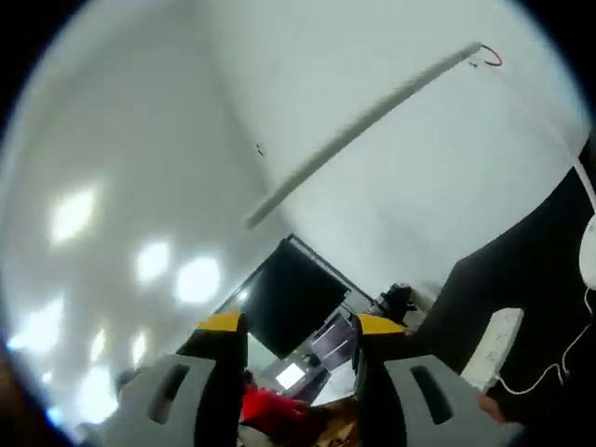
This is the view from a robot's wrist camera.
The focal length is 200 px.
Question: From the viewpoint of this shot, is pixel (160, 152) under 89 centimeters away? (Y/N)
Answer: N.

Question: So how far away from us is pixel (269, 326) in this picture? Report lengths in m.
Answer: 0.930

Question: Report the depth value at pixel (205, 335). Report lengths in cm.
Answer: 7.8

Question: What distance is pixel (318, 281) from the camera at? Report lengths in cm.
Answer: 78.4

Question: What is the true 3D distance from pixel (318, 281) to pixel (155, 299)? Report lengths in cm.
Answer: 229.9

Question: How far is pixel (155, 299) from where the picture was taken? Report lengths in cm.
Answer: 186.0

